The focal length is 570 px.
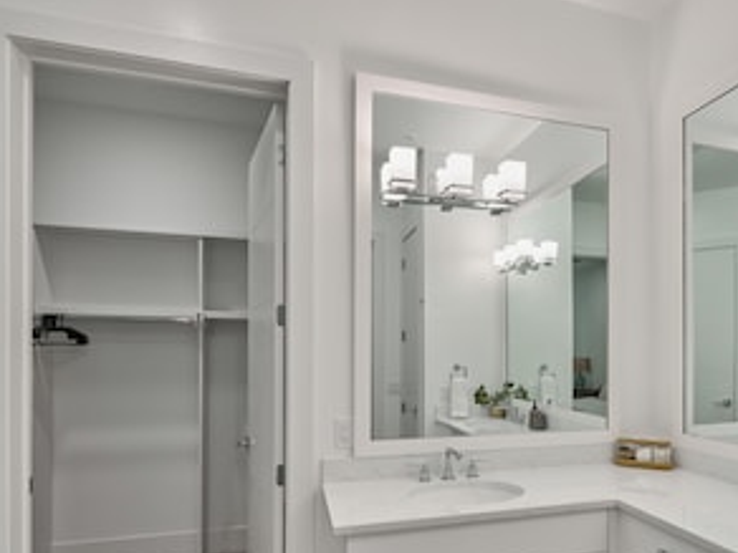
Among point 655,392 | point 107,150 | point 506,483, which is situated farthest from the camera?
point 107,150

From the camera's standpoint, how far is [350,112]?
92.8 inches

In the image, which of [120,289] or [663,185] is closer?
[663,185]

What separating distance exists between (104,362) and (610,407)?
301cm

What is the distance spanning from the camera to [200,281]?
373 centimetres

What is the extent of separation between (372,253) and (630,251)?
3.89ft

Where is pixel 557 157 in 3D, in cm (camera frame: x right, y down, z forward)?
(85, -51, 247)

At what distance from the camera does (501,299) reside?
2.41 metres

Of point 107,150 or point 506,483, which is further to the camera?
point 107,150

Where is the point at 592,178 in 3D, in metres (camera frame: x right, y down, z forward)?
(1.03, -0.43, 2.49)

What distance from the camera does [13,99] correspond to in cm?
218

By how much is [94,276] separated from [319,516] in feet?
7.88

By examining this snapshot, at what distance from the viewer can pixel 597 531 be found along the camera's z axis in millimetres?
1673

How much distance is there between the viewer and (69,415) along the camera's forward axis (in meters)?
3.74

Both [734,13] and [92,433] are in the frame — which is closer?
[734,13]

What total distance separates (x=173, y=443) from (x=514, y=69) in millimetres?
2952

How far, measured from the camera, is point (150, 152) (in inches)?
148

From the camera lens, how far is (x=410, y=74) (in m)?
2.41

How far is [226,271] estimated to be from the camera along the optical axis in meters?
3.96

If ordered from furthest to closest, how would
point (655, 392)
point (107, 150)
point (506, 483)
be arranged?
point (107, 150) → point (655, 392) → point (506, 483)

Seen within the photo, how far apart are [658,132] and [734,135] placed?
0.46 m

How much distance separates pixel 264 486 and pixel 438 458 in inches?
29.7

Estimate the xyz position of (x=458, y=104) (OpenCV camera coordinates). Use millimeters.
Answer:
(399, -675, 2391)
